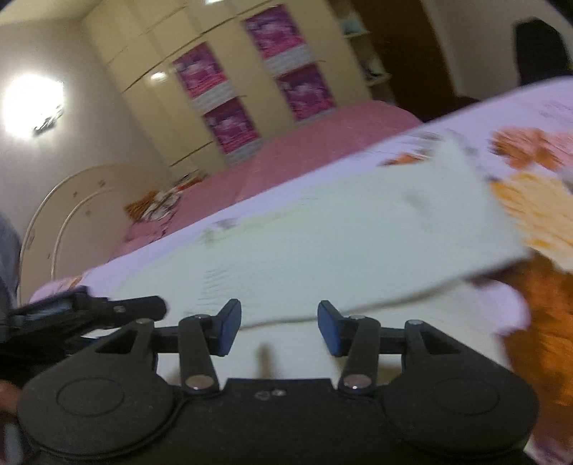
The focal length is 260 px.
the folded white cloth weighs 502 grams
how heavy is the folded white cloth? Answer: 502 grams
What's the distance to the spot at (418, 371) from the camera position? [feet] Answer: 0.2ft
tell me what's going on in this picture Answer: a black gripper is held over a bed with a pale folded cloth and floral bedding, with cream cabinets with purple floral panels in the background.
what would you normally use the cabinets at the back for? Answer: they're normally used for storing clothes and other belongings.
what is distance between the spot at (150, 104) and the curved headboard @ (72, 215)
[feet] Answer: 4.6ft
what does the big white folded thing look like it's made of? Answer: it looks like it's made of soft fabric.
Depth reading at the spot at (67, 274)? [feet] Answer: 3.7ft
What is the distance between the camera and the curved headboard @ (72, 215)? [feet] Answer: 4.2ft
